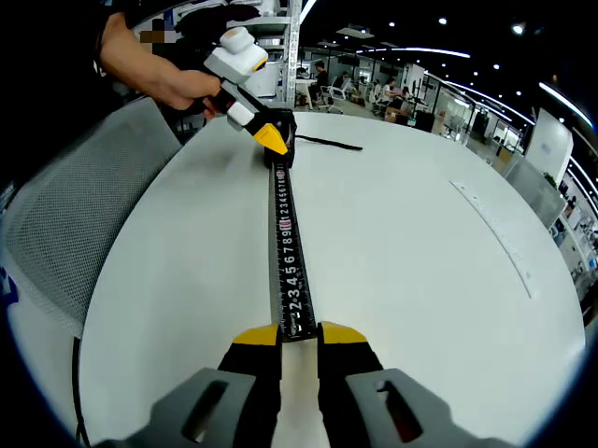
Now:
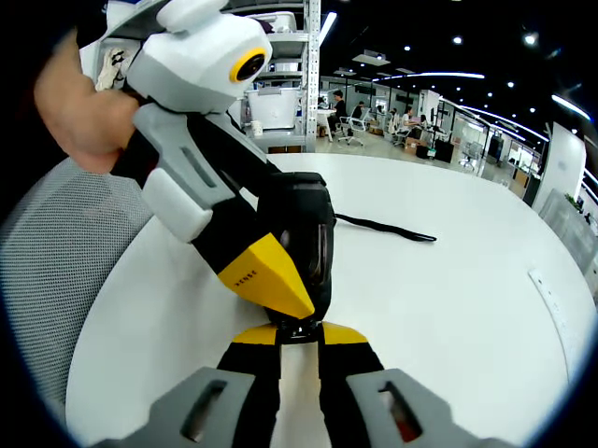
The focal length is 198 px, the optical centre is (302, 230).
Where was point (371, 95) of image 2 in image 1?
[354, 66]
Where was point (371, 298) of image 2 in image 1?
[315, 164]
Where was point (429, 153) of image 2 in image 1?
[409, 122]
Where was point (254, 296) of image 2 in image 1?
[262, 139]
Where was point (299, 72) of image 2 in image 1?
[281, 46]
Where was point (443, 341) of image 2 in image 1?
[356, 182]
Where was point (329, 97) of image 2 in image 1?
[311, 67]
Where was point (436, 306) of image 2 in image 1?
[354, 171]
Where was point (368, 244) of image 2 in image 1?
[317, 149]
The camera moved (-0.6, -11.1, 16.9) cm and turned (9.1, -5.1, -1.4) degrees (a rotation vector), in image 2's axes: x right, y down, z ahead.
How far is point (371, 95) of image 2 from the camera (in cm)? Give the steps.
In image 1: (354, 66)
Lens distortion: too large to triangulate
Depth by eye ≈ 460.7 cm
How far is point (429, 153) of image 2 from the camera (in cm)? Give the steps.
In image 1: (409, 122)
Lens distortion: too large to triangulate
Depth by eye ≈ 364.9 cm
